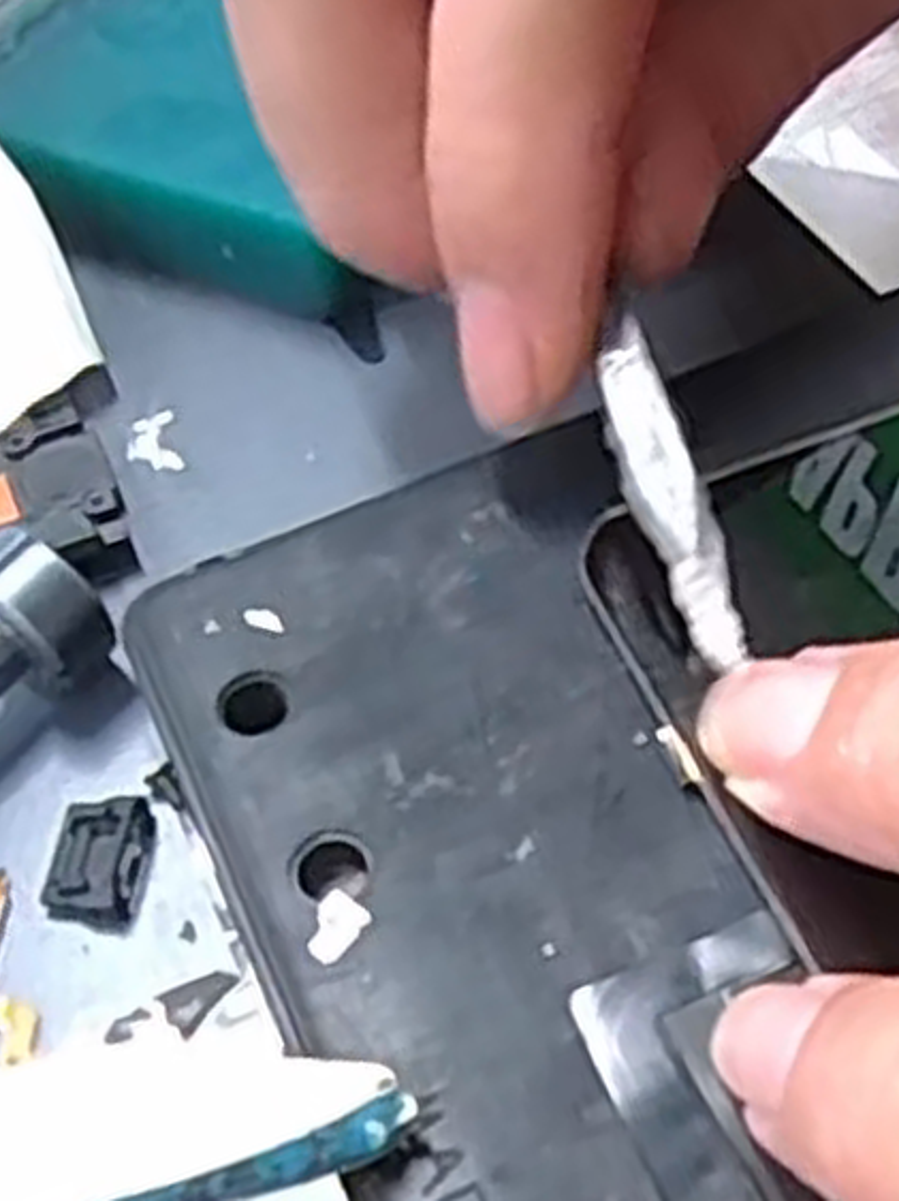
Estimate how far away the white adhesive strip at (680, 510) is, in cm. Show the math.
Endpoints: (605, 329), (739, 668)
Physical size ≈ 3.4 cm
Apparent size = √((739 - 605)² + (668 - 329)²) = 365 px
Focal length ≈ 1610 px
Depth = focal length · physical size / apparent size = 1610 · 3.4 / 365 = 15.0 cm
